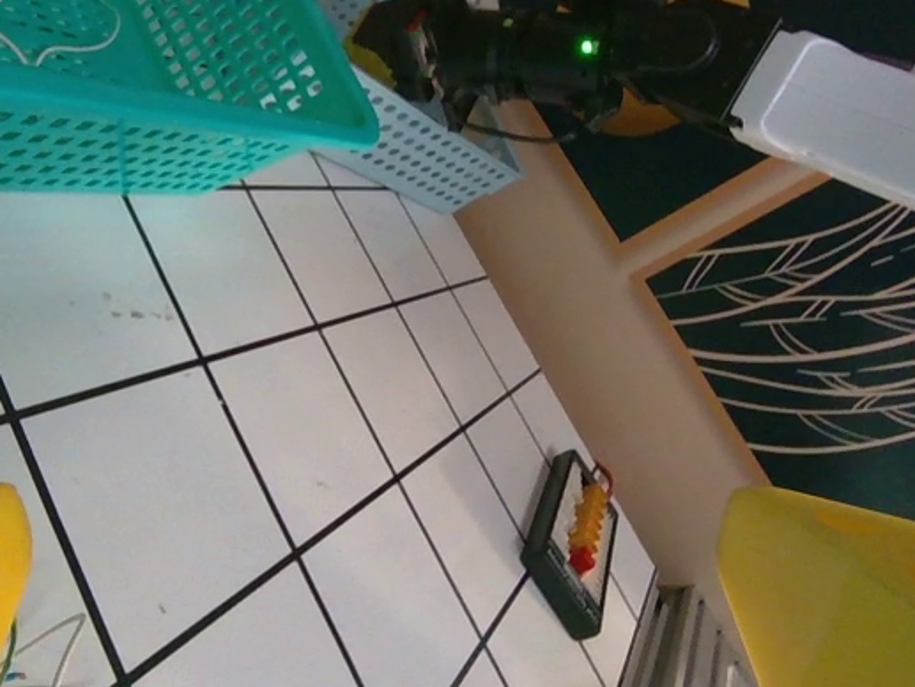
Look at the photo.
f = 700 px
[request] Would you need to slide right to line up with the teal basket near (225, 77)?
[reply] no
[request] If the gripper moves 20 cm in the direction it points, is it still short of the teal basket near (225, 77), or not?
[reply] yes
